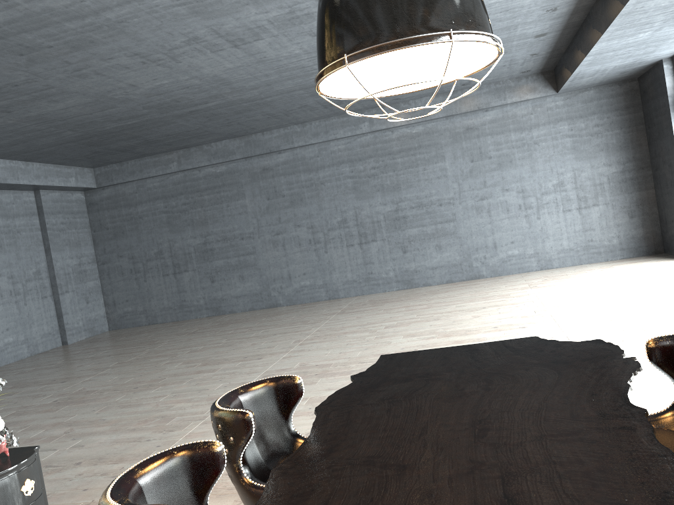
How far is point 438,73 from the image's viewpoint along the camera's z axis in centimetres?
217

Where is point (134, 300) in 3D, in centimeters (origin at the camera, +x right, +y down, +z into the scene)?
(-539, 143, 1555)

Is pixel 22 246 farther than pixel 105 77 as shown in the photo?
Yes

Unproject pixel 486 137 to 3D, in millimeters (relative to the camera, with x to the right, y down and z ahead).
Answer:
(3390, -2492, 13271)

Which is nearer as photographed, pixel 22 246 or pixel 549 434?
pixel 549 434

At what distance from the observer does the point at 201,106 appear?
1072cm

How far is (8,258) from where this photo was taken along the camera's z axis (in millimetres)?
13013

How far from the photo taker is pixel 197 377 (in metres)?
8.02

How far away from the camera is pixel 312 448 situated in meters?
2.15

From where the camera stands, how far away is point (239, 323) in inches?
503

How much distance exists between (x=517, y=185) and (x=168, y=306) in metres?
9.26

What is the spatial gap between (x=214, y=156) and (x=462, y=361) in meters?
12.5

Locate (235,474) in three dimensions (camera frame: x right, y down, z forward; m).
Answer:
(-0.38, 0.86, 2.21)

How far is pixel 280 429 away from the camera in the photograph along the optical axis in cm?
256

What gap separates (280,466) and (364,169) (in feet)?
40.1

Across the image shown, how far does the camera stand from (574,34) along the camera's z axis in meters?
10.1

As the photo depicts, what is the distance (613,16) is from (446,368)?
678 centimetres

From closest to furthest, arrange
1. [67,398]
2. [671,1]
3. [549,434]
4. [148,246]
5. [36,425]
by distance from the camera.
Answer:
[549,434] < [36,425] < [671,1] < [67,398] < [148,246]

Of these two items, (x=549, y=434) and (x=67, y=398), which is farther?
(x=67, y=398)

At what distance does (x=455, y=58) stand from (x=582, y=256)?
1201 cm

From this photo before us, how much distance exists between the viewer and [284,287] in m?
14.6

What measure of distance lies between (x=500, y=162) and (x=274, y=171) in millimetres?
5401

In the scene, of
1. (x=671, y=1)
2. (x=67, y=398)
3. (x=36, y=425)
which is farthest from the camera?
(x=67, y=398)
